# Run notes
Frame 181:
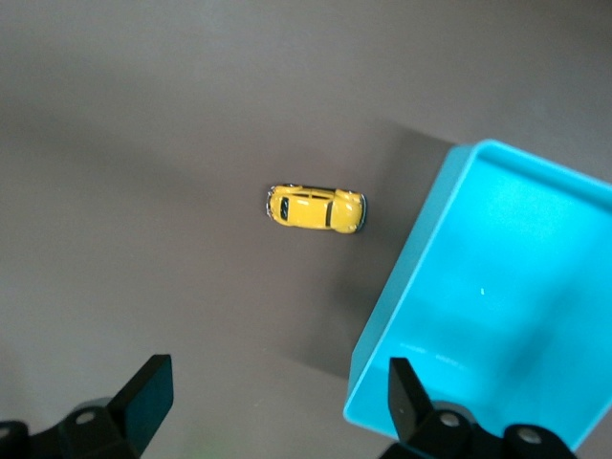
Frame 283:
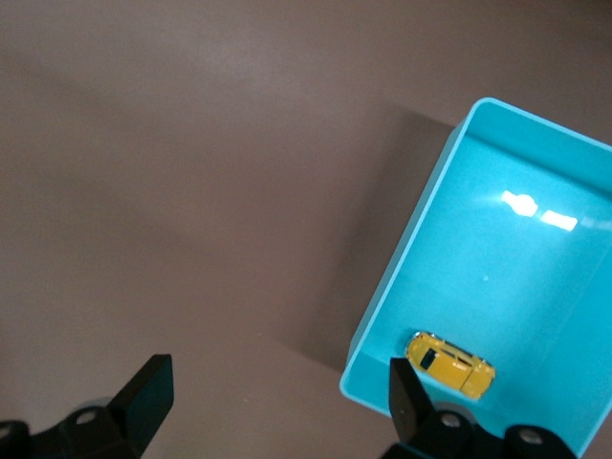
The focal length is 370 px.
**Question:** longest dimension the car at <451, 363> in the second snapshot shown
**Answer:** Roughly 0.104 m

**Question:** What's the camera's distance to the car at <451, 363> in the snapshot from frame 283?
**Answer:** Roughly 0.429 m

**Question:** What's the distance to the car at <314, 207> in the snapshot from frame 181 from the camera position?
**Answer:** Roughly 0.409 m

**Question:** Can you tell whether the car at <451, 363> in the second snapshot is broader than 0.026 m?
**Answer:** Yep

